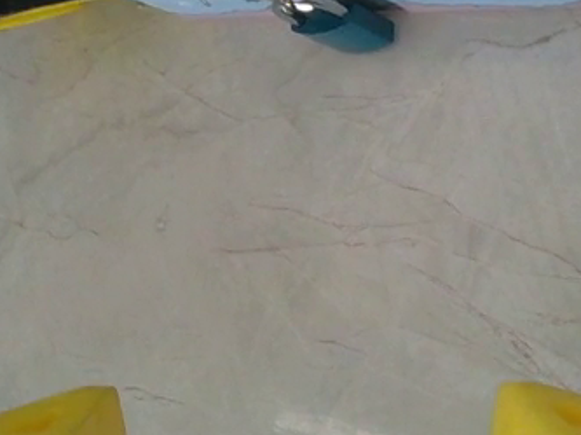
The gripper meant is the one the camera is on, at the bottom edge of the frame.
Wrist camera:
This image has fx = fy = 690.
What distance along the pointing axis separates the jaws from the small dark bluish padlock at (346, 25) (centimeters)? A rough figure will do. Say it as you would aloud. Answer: fourteen centimetres
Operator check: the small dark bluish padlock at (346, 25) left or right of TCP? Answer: right
